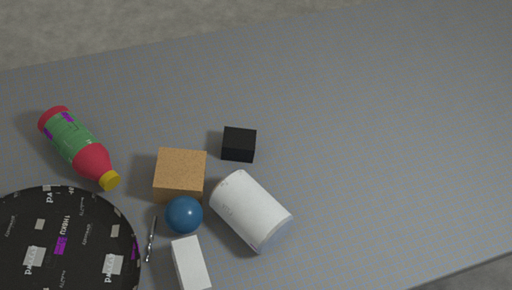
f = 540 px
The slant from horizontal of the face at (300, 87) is 0 degrees.
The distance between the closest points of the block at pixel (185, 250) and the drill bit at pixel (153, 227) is 0.03 m.
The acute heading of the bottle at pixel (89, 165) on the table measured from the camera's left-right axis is 46 degrees.
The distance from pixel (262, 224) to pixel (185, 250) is 0.11 m.
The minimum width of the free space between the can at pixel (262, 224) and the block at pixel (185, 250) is 0.05 m.
